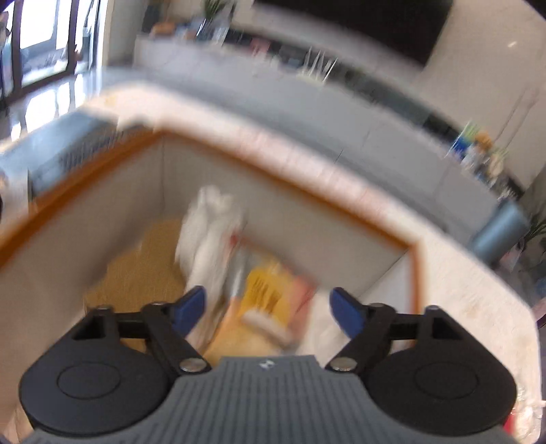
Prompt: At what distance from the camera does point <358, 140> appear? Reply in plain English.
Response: Along the camera's viewing axis, point <358, 140> is 135.7 cm out.

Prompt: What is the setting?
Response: It looks like an indoor room with a pale surface and cluttered items in the blurry background.

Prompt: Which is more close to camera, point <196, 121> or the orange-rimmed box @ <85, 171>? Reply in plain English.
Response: Of point <196, 121> and the orange-rimmed box @ <85, 171>, the one in front from the camera's view is the orange-rimmed box @ <85, 171>.

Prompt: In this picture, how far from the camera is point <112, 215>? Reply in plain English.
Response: Point <112, 215> appears at a camera distance of 14.7 cm.

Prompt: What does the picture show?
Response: A blurry view past black gripper fingers into an open box holding a crumpled white item, brown pieces and a colourful package.

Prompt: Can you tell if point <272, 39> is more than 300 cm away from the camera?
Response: no

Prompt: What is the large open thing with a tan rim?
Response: An open box

